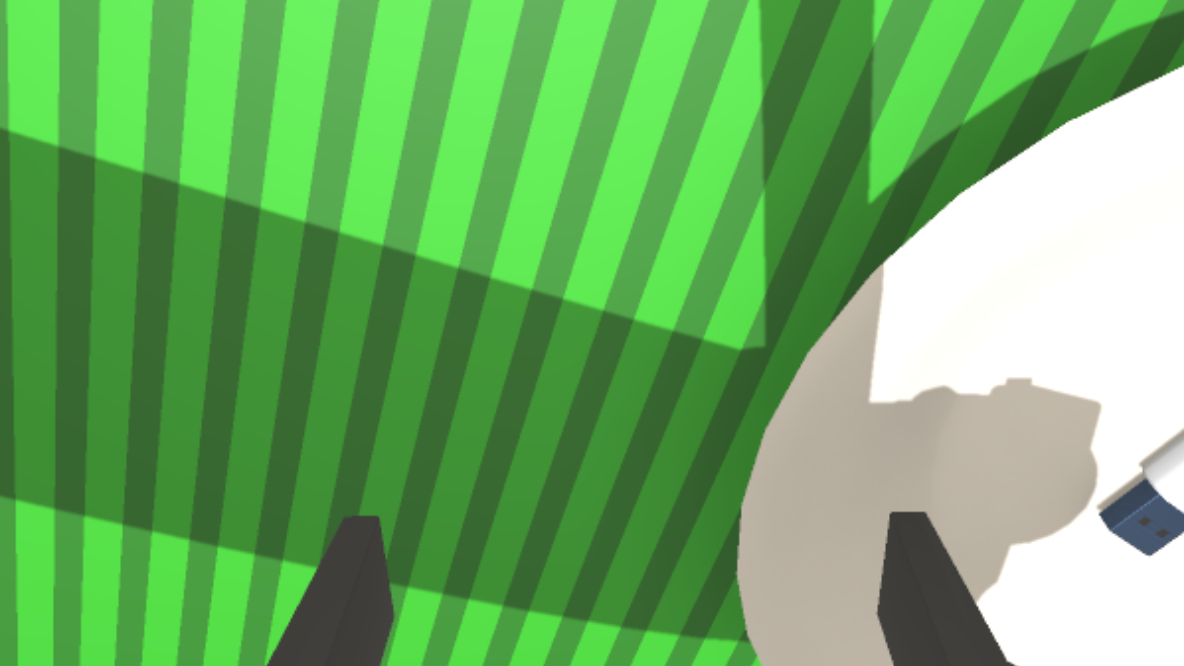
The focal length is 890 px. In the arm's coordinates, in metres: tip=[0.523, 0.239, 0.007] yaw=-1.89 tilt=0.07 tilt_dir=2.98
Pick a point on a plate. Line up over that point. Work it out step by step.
Plate: at (1125, 342)
Going straight down, the gripper lands at: (630, 390)
Offset right in the picture ~ 0.088 m
Offset up in the picture ~ 0.012 m
Picture right, in the arm's axes = (cos(yaw), sin(yaw)) = (cos(-1.89), sin(-1.89)) = (-0.314, -0.949)
Picture up, in the arm's axes = (-sin(yaw), cos(yaw)) = (0.949, -0.314)
Move = offset right * picture right + offset up * picture up = 0.088 * (-0.314, -0.949) + 0.012 * (0.949, -0.314) = (-0.016, -0.087) m
New position = tip + move = (0.523, 0.239) + (-0.016, -0.087) = (0.507, 0.152) m
Distance to move = sqrt((-0.016)**2 + (-0.087)**2) = 0.088 m
Lined up before the move (within 0.02 m)? 0.088 >= 0.02, so no
